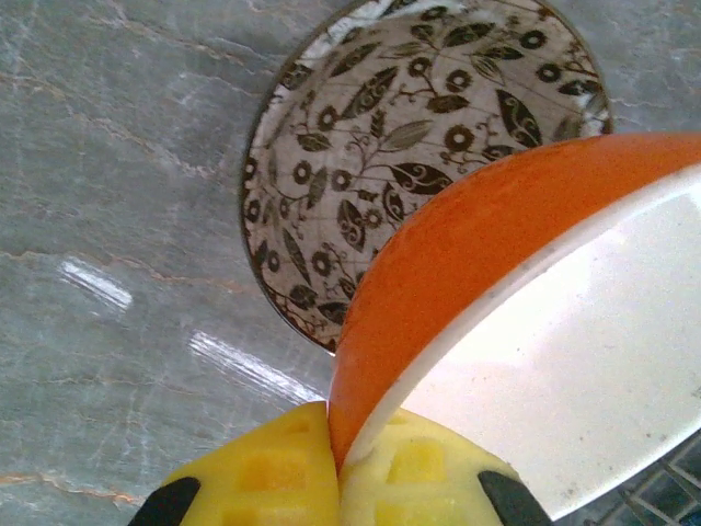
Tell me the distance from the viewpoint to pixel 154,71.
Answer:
About 147 millimeters.
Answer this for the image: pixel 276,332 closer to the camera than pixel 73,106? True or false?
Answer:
False.
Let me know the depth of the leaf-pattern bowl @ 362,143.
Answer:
About 161 millimeters.
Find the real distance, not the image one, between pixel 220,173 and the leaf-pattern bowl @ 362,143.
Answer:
About 55 millimeters.
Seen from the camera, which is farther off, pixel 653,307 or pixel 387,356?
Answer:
Pixel 653,307.
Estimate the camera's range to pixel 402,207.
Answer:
About 175 millimeters.
